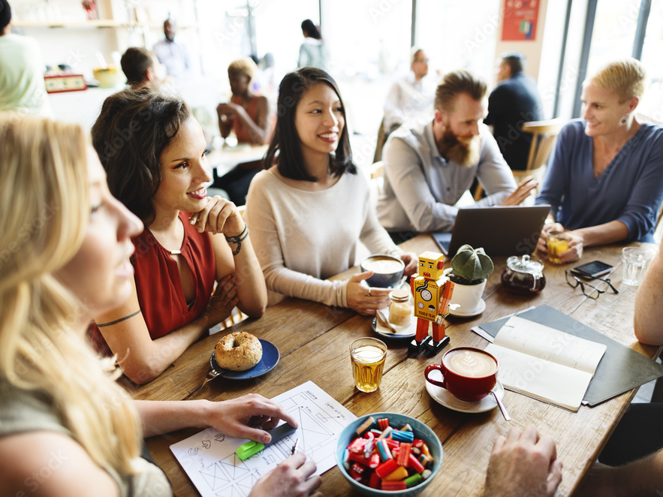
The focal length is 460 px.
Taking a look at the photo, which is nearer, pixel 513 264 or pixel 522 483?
pixel 522 483

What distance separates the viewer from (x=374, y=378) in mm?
1010

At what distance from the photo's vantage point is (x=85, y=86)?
4581 millimetres

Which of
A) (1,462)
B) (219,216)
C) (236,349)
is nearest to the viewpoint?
(1,462)

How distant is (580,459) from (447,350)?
0.37 meters

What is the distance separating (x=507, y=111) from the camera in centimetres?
401

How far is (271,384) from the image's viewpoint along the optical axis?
1.06 m

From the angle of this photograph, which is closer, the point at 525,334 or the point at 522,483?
the point at 522,483

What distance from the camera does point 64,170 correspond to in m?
0.60

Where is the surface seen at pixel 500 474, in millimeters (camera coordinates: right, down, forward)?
(289, 386, 779)

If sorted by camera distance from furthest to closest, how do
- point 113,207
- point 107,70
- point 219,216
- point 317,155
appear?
point 107,70, point 317,155, point 219,216, point 113,207

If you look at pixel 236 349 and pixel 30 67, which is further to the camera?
pixel 30 67

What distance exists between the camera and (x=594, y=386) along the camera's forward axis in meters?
1.03

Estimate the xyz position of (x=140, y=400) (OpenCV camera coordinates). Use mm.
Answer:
(-405, 322, 969)

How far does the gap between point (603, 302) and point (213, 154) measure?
2705mm

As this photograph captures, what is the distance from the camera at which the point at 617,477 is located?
1.05 metres

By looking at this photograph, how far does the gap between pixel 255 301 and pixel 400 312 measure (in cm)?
45

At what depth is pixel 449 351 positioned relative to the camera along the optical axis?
3.43 feet

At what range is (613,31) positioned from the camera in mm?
4409

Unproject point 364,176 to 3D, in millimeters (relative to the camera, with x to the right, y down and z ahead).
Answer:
(143, -314, 1976)

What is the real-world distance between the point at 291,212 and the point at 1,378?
122 centimetres

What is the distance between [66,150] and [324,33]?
23.9ft

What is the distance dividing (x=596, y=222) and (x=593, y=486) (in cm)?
148
